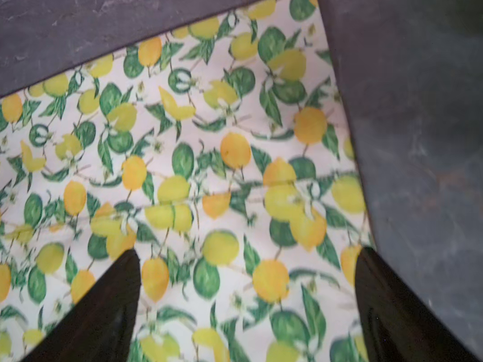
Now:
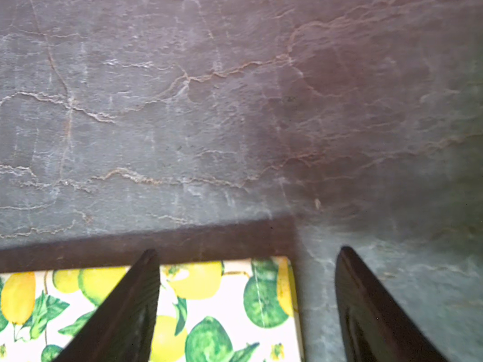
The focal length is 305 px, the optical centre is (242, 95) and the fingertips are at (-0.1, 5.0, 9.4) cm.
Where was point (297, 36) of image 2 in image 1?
out of view
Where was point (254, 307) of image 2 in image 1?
[296, 10]
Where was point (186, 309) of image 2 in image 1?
[256, 25]
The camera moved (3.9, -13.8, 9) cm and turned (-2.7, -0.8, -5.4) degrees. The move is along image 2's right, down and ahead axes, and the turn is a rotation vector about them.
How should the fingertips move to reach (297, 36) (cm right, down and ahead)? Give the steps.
Match in image 1: out of view, so can't triangulate
Depth by eye ~ 14.8 cm
Right of the camera ~ 2.7 cm
Down from the camera ~ -2.7 cm
Offset = (right, down, depth) - fingertips = (2.7, -2.7, 14.8) - (-0.1, 5.0, 9.4) = (2.8, -7.7, 5.4) cm
Between the fingers? no
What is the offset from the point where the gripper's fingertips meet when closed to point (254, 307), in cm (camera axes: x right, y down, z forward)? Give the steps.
Match in image 1: (296, 10)
Lens distortion: small
With the camera's turn undone = (296, 10) rotated by (2.7, 0.8, 5.4) degrees = (310, 0)
Parallax in y = 0 - 307 = -307 px
Pixels from centre = 0 - 95 = -95 px
Depth = (focal length * move down - pixels from centre * move ahead) / parallax = (305 * (-13.8) - (-95) * 9) / (-307) = (-4209 - (-855)) / (-307) = -3354 / (-307) = 10.9 cm
Right of the camera ~ 0.4 cm
Down from the camera ~ 7.1 cm
Offset = (right, down, depth) - fingertips = (0.4, 7.1, 10.9) - (-0.1, 5.0, 9.4) = (0.5, 2.1, 1.5) cm
Between the fingers? no
